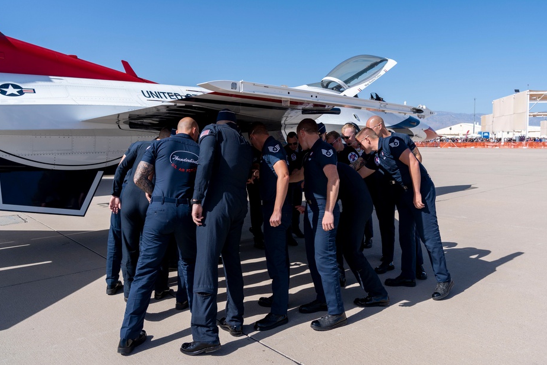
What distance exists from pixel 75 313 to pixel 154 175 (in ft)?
4.78

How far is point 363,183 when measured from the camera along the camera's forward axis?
12.7 ft

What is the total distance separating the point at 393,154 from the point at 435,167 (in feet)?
56.5

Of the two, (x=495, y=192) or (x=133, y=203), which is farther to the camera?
(x=495, y=192)

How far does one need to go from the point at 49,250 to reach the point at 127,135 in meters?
1.99

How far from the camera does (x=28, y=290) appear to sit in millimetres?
4281

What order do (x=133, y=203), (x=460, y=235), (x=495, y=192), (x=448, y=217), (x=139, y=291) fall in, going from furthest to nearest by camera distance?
(x=495, y=192) → (x=448, y=217) → (x=460, y=235) → (x=133, y=203) → (x=139, y=291)

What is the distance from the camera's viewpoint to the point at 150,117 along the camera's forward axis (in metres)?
5.68

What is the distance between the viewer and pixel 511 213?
788 cm

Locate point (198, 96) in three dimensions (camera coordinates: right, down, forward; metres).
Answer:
(-0.82, -0.94, 4.49)

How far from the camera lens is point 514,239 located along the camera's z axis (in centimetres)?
597

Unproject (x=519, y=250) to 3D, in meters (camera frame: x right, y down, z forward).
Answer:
(3.28, 0.91, 5.37)

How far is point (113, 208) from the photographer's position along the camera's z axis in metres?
4.18

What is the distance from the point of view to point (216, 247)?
120 inches

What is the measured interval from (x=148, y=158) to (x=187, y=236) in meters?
0.73

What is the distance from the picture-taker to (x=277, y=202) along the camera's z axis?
10.7ft

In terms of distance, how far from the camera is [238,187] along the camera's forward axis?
10.4ft

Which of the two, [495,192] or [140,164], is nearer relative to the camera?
[140,164]

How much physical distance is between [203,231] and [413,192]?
7.24ft

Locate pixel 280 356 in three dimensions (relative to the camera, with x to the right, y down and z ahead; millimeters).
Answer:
(53, 1245, 2892)

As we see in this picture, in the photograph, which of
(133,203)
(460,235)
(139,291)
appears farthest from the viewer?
(460,235)

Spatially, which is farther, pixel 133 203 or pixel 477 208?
pixel 477 208

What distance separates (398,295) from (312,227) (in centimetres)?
129
